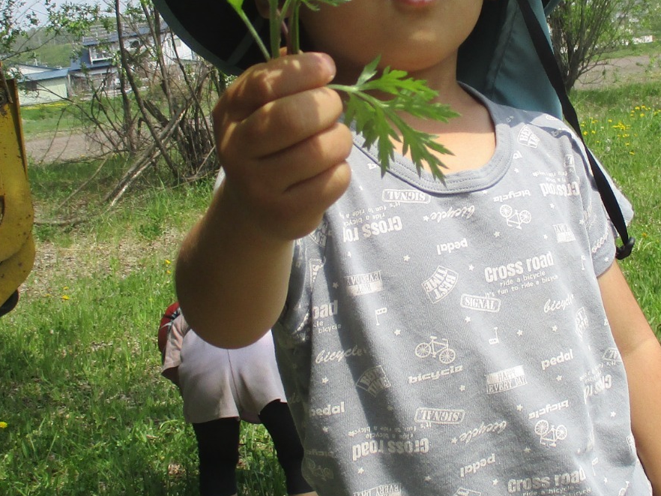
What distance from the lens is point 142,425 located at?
4.01m

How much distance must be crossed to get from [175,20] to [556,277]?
66cm

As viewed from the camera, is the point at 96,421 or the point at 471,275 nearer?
the point at 471,275

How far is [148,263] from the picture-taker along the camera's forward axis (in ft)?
23.1

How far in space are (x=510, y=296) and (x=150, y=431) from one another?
295 centimetres

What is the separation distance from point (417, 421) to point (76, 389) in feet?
12.5

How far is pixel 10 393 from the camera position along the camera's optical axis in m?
4.79

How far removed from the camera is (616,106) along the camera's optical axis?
14.2 m

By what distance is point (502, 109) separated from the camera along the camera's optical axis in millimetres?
1428

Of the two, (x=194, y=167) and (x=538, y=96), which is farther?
(x=194, y=167)

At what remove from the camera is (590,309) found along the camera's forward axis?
4.21 feet

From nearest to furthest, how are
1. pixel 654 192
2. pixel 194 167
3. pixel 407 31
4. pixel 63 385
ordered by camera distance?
pixel 407 31, pixel 63 385, pixel 654 192, pixel 194 167

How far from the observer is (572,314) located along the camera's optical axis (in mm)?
1253

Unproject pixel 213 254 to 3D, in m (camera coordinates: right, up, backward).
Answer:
(-0.12, 0.00, -0.99)

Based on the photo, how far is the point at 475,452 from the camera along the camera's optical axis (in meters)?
1.19

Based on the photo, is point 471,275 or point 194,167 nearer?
point 471,275

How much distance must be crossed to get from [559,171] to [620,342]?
11.0 inches

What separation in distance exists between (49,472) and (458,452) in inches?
113

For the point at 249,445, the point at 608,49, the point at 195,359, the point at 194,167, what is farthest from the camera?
the point at 608,49

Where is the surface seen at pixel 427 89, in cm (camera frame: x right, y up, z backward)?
(8, 13, -74)

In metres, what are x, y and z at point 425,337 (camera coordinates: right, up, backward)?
(0.12, -0.11, -1.19)

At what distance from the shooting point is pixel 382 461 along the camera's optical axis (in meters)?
1.20

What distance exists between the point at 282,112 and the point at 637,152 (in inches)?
340
